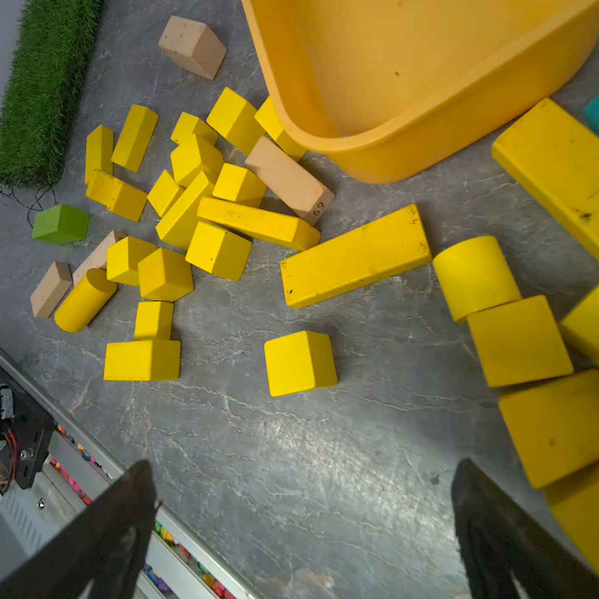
What's the left-right and up-down distance between where the gripper is pointing and the yellow cylinder @ (472, 269), in millimetres? Reply in plain English.
=> In the plane normal to the approach direction, the tool must move to align with the yellow cylinder @ (472, 269) by 77 millimeters to the right and 28 millimeters up.
how far till the fingertips are even with the yellow cylinder @ (472, 269)
Give it in millimetres. Reply in plain English.
=> In the pointing direction, the distance still to close between the jaws and the yellow cylinder @ (472, 269) is 78 millimeters.
In the left-right direction, how far is the yellow-orange tub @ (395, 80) from the fingers, in millimetres? Reply in plain English.
=> To line the gripper up with the yellow-orange tub, it needs to move 59 millimeters to the right.
Tell me the sideways offset of the long yellow bar @ (385, 248) relative to the end effector. Give it in millimetres. Reply in plain English.
=> In the left-right direction, the long yellow bar @ (385, 248) is displaced from the claw by 46 millimeters to the right.
Along the viewing direction, how far away is the yellow-orange tub, in millimetres? Reply in plain English.
=> The yellow-orange tub sits 214 millimeters from the camera.
The yellow rounded block @ (232, 121) - right of the hand or not? Reply YES or NO.
=> NO
What's the image-vertical offset of the yellow-orange tub from the gripper's line in the wrist camera, in millimetres? Reply in plain English.
=> In the eye-in-hand camera, the up/down gap between the gripper's aim and the yellow-orange tub is 105 millimeters up.
